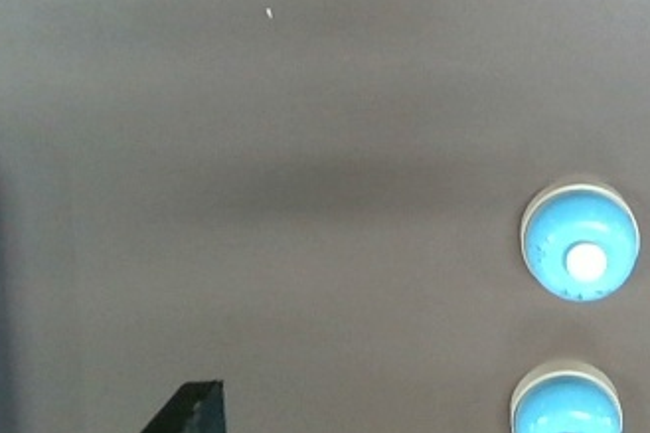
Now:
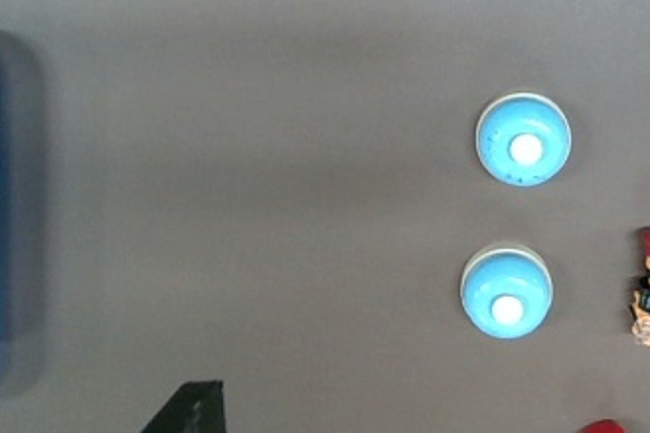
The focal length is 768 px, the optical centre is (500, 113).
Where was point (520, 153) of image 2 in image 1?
[578, 266]
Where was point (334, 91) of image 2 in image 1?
[344, 190]
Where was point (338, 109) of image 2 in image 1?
[350, 211]
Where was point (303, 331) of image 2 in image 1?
out of view
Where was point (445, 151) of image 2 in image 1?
[483, 255]
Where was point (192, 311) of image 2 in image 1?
out of view
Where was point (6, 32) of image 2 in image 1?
out of view
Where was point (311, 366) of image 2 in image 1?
out of view
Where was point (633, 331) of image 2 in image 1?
out of view
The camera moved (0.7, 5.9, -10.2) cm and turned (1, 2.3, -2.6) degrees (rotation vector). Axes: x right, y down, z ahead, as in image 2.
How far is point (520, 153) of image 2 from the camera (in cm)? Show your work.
Match in image 1: (578, 266)
Lens distortion: small
Without the rotation = (578, 266) rotated by (-1, -2.3, 2.6) degrees = (540, 282)
Shift in y = 282 - 153 = 129 px
Pixels from centre = 282 - 113 = 169 px
Depth = (focal length * move down - pixels from centre * move ahead) / shift = (768 * 5.9 - 169 * (-10.2)) / 129 = (4531.2 - (-1723.8)) / 129 = 6255 / 129 = 48.5 cm
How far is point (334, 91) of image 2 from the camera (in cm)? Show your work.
Match in image 1: (344, 190)
Lens distortion: small
Without the rotation = (344, 190) rotated by (-1, -2.3, 2.6) degrees = (308, 196)
Shift in y = 196 - 91 = 105 px
Pixels from centre = 196 - 113 = 83 px
Depth = (focal length * move down - pixels from centre * move ahead) / shift = (768 * 5.9 - 83 * (-10.2)) / 105 = (4531.2 - (-846.6)) / 105 = 5377.8 / 105 = 51.2 cm
